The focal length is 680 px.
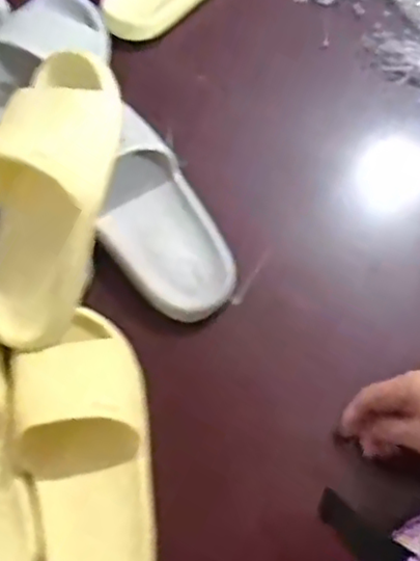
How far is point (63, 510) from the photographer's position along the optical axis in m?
0.534

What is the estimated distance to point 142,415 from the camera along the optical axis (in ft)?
1.886

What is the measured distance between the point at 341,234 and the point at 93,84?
334 millimetres

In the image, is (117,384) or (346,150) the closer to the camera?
(117,384)

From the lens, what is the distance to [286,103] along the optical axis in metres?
0.738

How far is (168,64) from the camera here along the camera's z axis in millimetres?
734

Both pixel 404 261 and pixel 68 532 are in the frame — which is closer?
pixel 68 532

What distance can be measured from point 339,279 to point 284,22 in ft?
0.992

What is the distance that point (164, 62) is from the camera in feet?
2.415

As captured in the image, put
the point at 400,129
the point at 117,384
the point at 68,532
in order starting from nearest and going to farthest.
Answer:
the point at 68,532 → the point at 117,384 → the point at 400,129

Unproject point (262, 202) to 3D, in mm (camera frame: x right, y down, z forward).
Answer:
(60, -89, 761)

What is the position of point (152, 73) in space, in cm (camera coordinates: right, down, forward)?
(-6.4, -23.1, 74.1)

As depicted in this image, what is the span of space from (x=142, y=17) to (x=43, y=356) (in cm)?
40.9

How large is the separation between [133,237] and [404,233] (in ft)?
1.028

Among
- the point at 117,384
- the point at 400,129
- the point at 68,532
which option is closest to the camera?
the point at 68,532

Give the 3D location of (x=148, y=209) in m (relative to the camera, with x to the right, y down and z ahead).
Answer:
(-0.058, -0.067, 0.631)

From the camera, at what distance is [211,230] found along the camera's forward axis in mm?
642

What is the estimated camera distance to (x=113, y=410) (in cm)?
57.2

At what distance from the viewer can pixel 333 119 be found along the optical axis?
73.8 cm

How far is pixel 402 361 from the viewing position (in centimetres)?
78.4

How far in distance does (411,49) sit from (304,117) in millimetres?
149

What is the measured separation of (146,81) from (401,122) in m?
0.284
